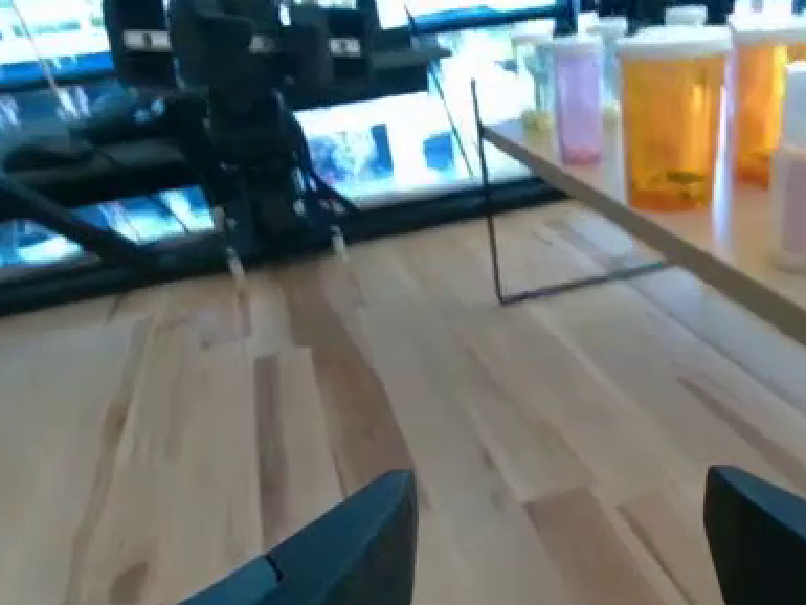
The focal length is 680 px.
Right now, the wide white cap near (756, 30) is 248 mm from the gripper tips.
